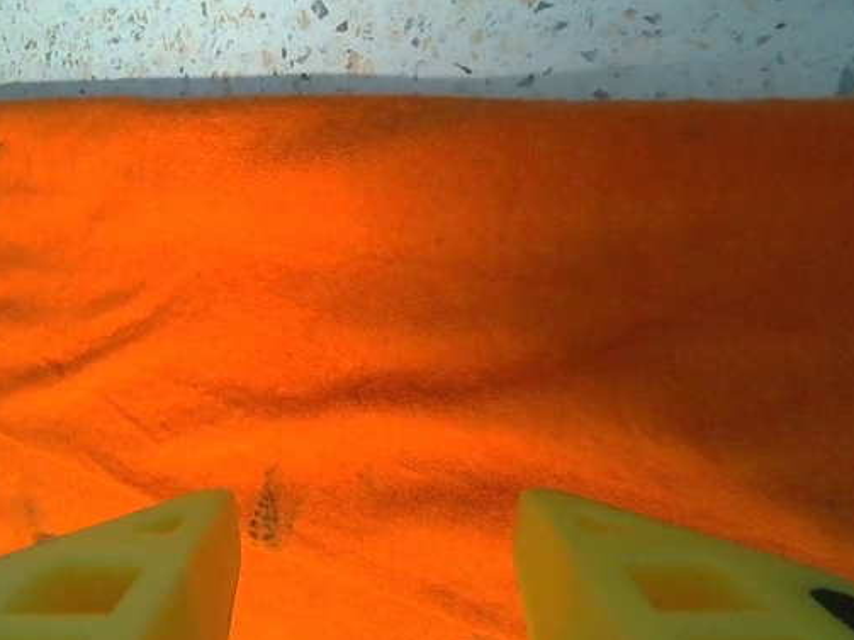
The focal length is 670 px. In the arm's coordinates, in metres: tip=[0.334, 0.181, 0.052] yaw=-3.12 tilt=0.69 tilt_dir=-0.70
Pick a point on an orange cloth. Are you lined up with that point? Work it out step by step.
Orange cloth: at (369, 314)
Spot straight below the gripper: (483, 452)
Gap right in the picture ≈ -0.025 m
Gap up in the picture ≈ 0.026 m
Picture right, in the arm's axes = (cos(yaw), sin(yaw)) = (cos(-3.12), sin(-3.12)) = (-1.000, -0.022)
Picture up, in the arm's axes = (-sin(yaw), cos(yaw)) = (0.022, -1.000)
Move = gap right × picture right + gap up × picture up = -0.025 × (-1.000, -0.022) + 0.026 × (0.022, -1.000) = (0.026, -0.025) m
New position = tip + move = (0.334, 0.181) + (0.026, -0.025) = (0.360, 0.156) m
Length of the move = √(0.026² + (-0.025)²) = 0.036 m
Lined up (within 0.02 m)? 0.036 ≥ 0.02, so no
